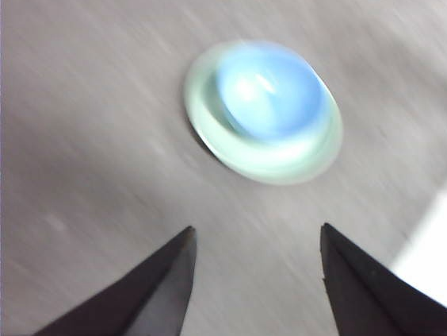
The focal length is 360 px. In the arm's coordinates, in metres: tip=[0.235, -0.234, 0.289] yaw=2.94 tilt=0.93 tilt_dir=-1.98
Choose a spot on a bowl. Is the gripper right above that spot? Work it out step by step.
Bowl: at (270, 95)
Spot straight below the gripper: (187, 322)
Error right in the picture ≈ 0.082 m
Error up in the picture ≈ 0.280 m
Picture right, in the arm's axes = (cos(yaw), sin(yaw)) = (cos(2.94), sin(2.94)) = (-0.980, 0.200)
Picture up, in the arm's axes = (-sin(yaw), cos(yaw)) = (-0.200, -0.980)
Move = error right × picture right + error up × picture up = 0.082 × (-0.980, 0.200) + 0.280 × (-0.200, -0.980) = (-0.136, -0.258) m
New position = tip + move = (0.235, -0.234) + (-0.136, -0.258) = (0.099, -0.492) m
Distance to move = √((-0.136)² + (-0.258)²) = 0.292 m
Lined up (within 0.02 m)? 0.292 ≥ 0.02, so no
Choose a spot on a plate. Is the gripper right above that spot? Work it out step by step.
Plate: at (270, 157)
Spot straight below the gripper: (187, 322)
Error right in the picture ≈ 0.082 m
Error up in the picture ≈ 0.187 m
Picture right, in the arm's axes = (cos(yaw), sin(yaw)) = (cos(2.94), sin(2.94)) = (-0.980, 0.200)
Picture up, in the arm's axes = (-sin(yaw), cos(yaw)) = (-0.200, -0.980)
Move = error right × picture right + error up × picture up = 0.082 × (-0.980, 0.200) + 0.187 × (-0.200, -0.980) = (-0.118, -0.167) m
New position = tip + move = (0.235, -0.234) + (-0.118, -0.167) = (0.117, -0.401) m
Distance to move = √((-0.118)² + (-0.167)²) = 0.204 m
Lined up (within 0.02 m)? 0.204 ≥ 0.02, so no
